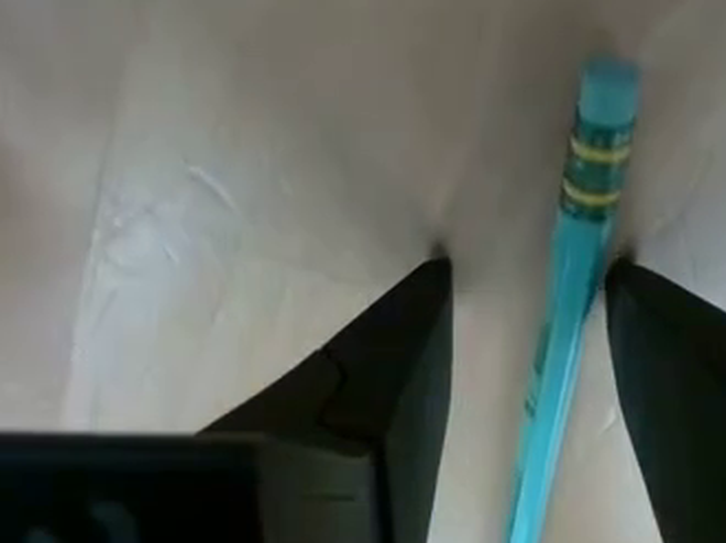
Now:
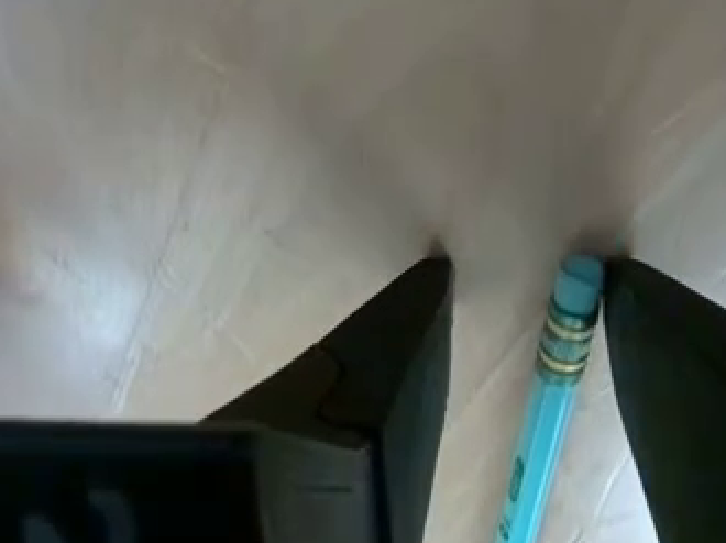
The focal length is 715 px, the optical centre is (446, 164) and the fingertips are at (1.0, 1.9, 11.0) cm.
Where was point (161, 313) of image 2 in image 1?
[128, 159]
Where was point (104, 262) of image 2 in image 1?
[57, 109]
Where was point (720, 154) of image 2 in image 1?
out of view
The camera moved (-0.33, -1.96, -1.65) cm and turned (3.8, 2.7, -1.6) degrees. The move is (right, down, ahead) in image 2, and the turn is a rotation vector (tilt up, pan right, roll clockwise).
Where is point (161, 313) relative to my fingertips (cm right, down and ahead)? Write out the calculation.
Match in image 1: (128, 159)
Lens distortion: small
Without the rotation = (128, 159) rotated by (-3.8, -2.7, 1.6) degrees = (86, 197)
Shift in y = 197 - 313 = -116 px
Pixels from centre = 197 - 164 = 33 px
Depth = (focal length * move down - pixels from centre * move ahead) / shift = (715 * (-1.96) - 33 * (-1.65)) / (-116) = (-1401.4 - (-54.45)) / (-116) = -1346.95 / (-116) = 11.6 cm
Right of the camera = (x - centre x) * depth / focal length = (161 - 446) * 11.6 / 715 = -4.6 cm
Down from the camera = (y - centre y) * depth / focal length = (313 - 164) * 11.6 / 715 = 2.4 cm
Offset = (right, down, depth) - fingertips = (-4.6, 2.4, 11.6) - (1.0, 1.9, 11.0) = (-5.6, 0.5, 0.6) cm
Between the fingers? no
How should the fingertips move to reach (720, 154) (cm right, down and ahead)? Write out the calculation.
Match in image 1: out of view, so can't triangulate
Depth by eye: about 9.8 cm
Right of the camera = (x - centre x) * depth / focal length = (720 - 446) * 9.8 / 715 = 3.8 cm
Down from the camera = (y - centre y) * depth / focal length = (154 - 164) * 9.8 / 715 = -0.1 cm
Offset = (right, down, depth) - fingertips = (3.8, -0.1, 9.8) - (1.0, 1.9, 11.0) = (2.8, -2.0, -1.2) cm
Between the fingers? no
